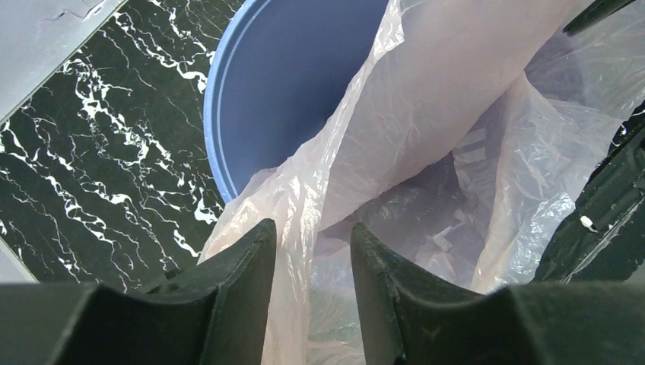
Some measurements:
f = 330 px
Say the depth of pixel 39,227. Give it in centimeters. Looks like 50.8 cm.
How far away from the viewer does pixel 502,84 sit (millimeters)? 215 mm, roughly.
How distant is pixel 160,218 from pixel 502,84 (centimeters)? Around 46.9 cm, point to point.
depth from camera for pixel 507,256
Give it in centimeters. It's 14.4 cm away.
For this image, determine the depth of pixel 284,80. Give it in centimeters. 30.1 cm or so.
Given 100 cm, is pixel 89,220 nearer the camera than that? yes
